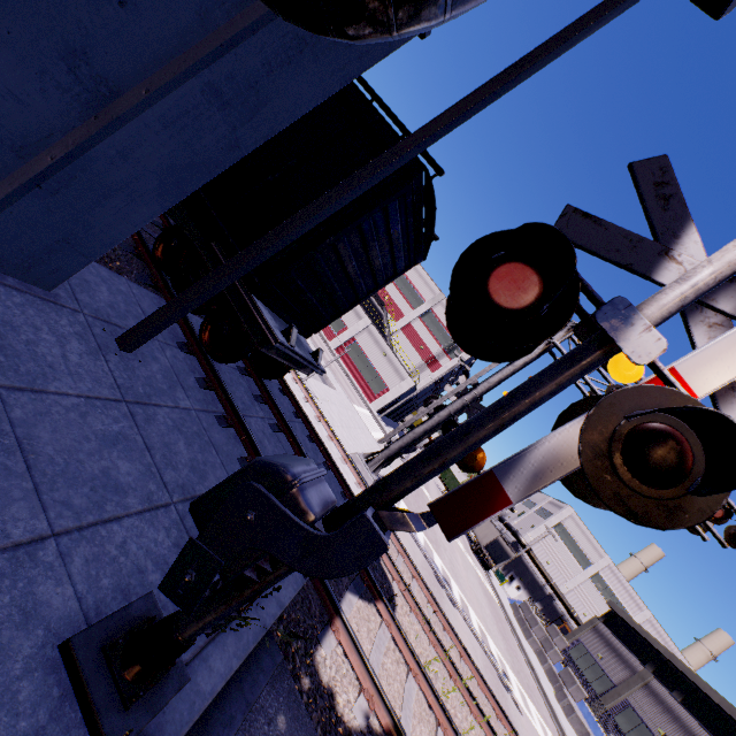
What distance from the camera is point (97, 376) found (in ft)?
12.7

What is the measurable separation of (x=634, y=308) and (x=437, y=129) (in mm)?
3454

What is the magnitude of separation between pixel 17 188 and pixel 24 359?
144 centimetres

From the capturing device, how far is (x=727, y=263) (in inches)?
89.0

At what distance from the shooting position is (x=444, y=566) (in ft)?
60.5

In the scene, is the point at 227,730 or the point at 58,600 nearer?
the point at 58,600

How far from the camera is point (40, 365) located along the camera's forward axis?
3309 millimetres

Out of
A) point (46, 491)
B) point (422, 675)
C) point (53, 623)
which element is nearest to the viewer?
point (53, 623)

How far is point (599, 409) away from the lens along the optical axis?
206cm

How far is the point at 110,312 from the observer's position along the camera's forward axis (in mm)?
4863

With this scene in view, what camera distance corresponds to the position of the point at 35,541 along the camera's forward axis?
240 cm

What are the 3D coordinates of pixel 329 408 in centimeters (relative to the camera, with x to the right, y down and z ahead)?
(-156, 166, 1494)

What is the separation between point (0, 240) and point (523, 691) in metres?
23.4

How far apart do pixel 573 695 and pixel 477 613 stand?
15335 mm

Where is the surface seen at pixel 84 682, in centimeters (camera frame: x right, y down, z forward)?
(-162, 180, 211)

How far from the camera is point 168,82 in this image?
307cm

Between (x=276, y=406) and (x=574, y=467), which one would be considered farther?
(x=276, y=406)

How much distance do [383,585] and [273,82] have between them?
9.01m

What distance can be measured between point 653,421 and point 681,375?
1.60 feet

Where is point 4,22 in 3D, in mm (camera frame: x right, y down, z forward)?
(-2397, -2276, 2424)

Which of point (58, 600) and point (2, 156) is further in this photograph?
point (2, 156)

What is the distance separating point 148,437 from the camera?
4.02 metres

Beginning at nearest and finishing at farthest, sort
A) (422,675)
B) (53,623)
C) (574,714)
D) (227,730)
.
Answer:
(53,623), (227,730), (422,675), (574,714)
